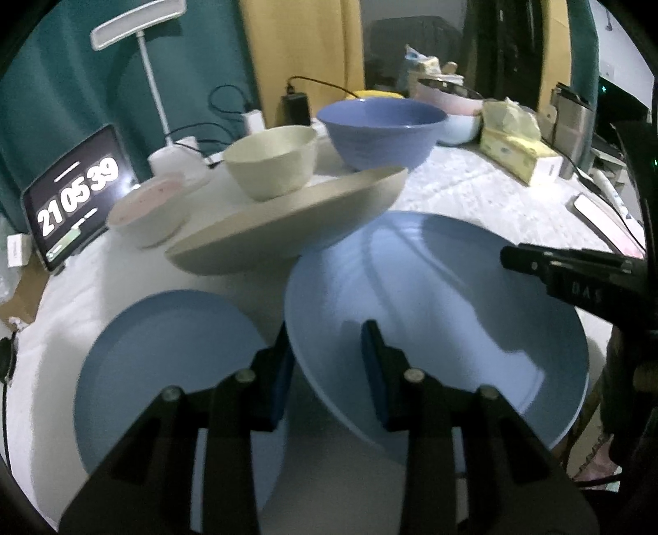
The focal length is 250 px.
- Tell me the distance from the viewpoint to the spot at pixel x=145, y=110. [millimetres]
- 300mm
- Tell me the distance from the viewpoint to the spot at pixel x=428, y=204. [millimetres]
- 259mm
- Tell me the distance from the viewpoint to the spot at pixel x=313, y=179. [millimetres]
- 320mm
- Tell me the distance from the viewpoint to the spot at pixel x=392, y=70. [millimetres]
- 634mm
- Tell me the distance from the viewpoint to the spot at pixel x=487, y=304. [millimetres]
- 151mm
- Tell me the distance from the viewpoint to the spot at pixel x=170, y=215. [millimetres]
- 248mm
